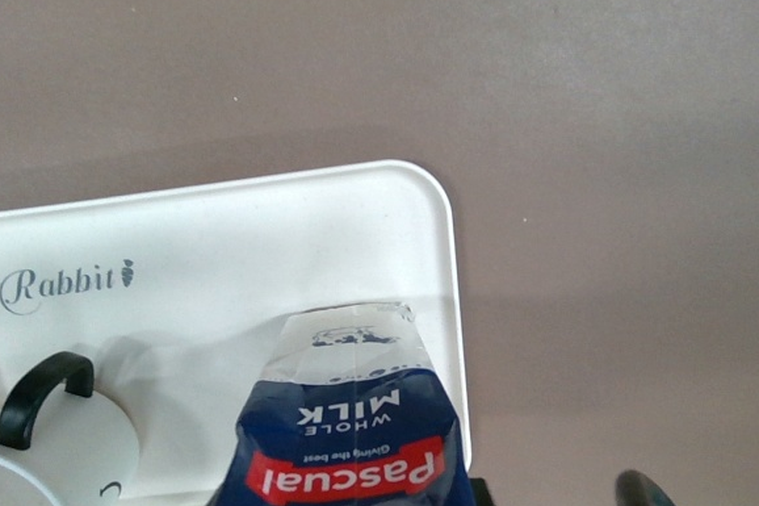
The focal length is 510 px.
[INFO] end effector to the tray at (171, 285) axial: 0.149 meters
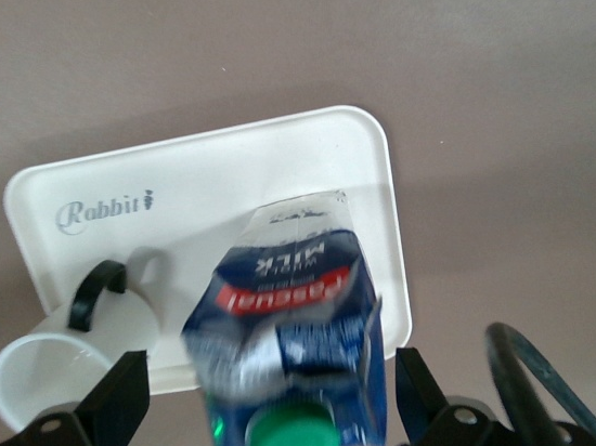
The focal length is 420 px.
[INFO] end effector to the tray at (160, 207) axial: 0.184 meters
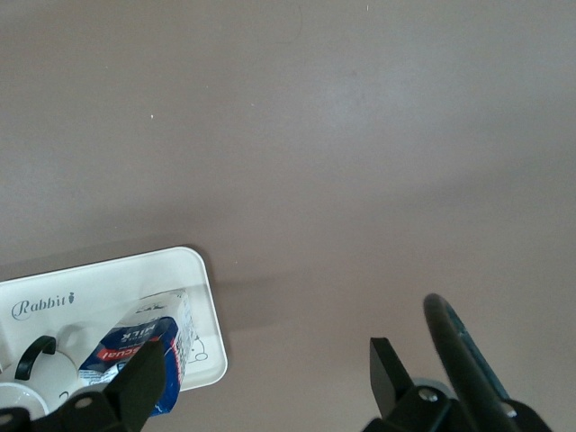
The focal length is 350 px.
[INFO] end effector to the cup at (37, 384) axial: 0.250 meters
